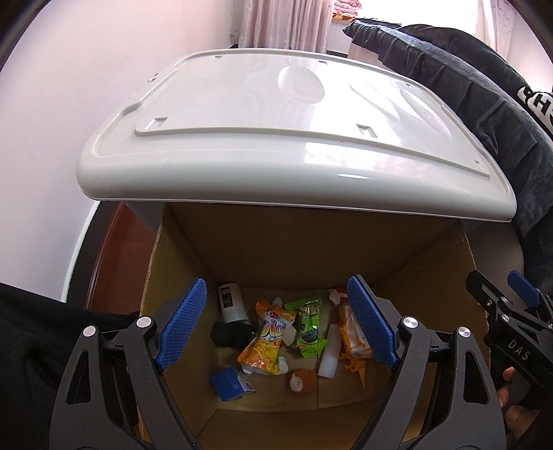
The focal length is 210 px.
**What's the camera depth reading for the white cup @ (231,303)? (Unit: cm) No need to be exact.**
Along the camera's viewing axis, the white cup @ (231,303) is 38 centimeters out.

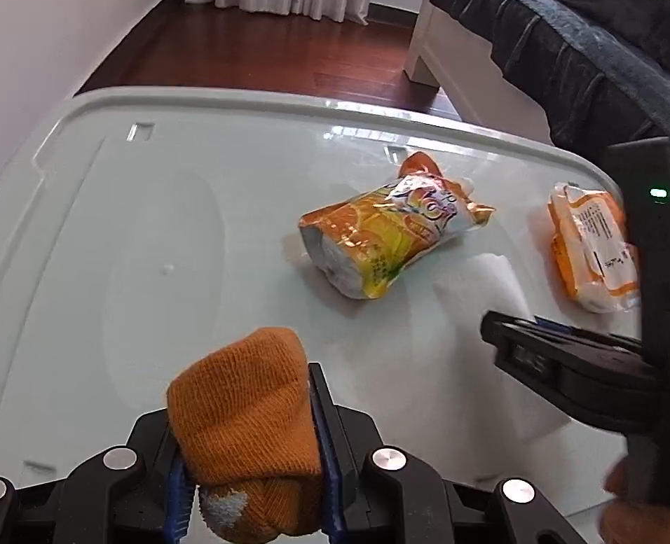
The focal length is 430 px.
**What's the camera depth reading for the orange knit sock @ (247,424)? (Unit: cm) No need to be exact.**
Along the camera's viewing axis, the orange knit sock @ (247,424) is 9 centimeters out.

